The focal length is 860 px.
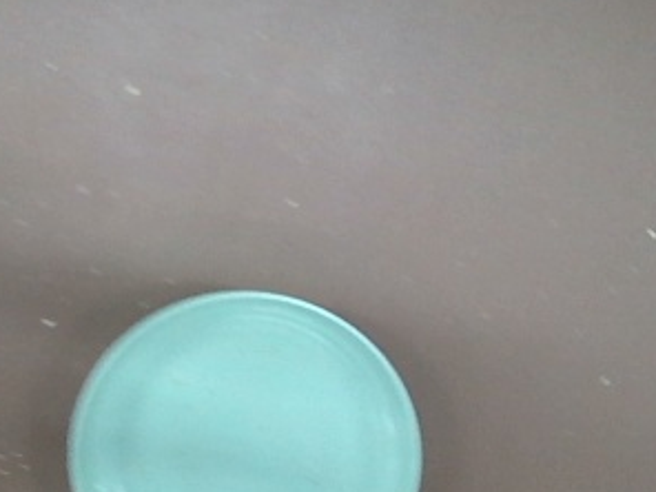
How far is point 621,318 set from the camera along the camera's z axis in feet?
1.71

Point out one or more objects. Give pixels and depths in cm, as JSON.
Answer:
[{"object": "mint-green plate", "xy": [242, 453], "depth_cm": 49.9}]

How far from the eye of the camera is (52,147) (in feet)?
1.55

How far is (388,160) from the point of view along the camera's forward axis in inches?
19.57

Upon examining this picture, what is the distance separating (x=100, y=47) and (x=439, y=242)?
0.22 meters

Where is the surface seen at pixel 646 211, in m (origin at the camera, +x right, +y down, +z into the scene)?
(0.175, -0.018, 0.517)

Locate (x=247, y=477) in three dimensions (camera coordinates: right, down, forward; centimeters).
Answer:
(-4.8, 13.8, 50.1)

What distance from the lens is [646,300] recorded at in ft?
1.71

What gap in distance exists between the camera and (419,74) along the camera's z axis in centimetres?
49.5

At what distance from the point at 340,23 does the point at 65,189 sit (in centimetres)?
17.8

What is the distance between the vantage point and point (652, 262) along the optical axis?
520 mm

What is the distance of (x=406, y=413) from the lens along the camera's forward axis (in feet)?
1.61

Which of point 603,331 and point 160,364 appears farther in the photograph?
point 603,331

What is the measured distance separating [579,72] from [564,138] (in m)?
0.04

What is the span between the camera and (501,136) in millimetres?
503

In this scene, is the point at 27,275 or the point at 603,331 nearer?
the point at 27,275

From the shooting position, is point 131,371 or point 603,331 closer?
point 131,371

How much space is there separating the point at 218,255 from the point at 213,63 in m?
0.11
